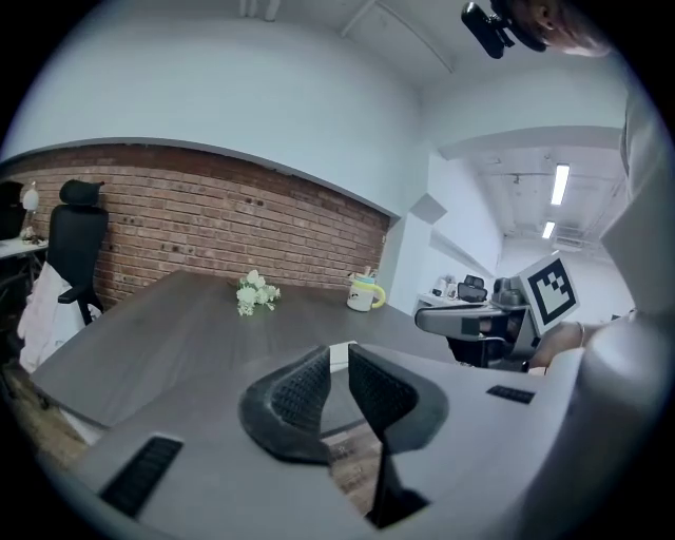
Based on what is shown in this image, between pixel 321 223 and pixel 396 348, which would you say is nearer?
pixel 396 348

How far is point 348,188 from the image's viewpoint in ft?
3.222

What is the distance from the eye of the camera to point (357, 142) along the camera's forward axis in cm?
93.1

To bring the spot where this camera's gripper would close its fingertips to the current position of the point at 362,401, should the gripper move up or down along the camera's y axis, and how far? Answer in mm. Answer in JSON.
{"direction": "down", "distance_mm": 31}

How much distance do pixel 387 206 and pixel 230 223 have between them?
3.600 feet

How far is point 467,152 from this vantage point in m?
0.986

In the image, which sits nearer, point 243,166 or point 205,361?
point 205,361

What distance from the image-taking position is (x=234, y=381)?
8.36 inches

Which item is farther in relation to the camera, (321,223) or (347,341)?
(321,223)

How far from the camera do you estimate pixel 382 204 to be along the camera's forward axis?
1.141m

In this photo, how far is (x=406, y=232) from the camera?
4.083ft

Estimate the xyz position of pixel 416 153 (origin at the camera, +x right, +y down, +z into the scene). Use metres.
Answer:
(0.679, -1.019, 1.139)

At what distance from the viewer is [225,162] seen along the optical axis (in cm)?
70.1

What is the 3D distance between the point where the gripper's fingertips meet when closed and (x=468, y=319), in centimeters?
13.5

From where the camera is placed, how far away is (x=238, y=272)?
0.872 m

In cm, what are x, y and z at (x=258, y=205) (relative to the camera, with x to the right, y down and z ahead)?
(-47.8, -38.3, 85.8)

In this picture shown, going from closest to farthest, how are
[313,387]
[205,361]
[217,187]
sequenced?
1. [313,387]
2. [205,361]
3. [217,187]

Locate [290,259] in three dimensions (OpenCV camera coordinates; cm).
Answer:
(-31.7, -5.9, 101.9)

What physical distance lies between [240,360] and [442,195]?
1.645 metres

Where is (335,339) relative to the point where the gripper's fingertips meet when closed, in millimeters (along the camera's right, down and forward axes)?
(-17, 154, 338)

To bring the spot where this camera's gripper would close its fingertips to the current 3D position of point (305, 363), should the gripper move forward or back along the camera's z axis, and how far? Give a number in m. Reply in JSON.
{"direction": "back", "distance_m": 0.034}

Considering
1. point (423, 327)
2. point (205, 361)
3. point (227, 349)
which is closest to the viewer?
point (423, 327)

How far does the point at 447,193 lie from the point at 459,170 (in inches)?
45.74

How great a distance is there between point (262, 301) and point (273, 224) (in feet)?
1.849

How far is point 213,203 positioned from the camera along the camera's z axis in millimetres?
728

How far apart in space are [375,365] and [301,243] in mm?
1022

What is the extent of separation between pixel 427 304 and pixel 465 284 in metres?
1.056
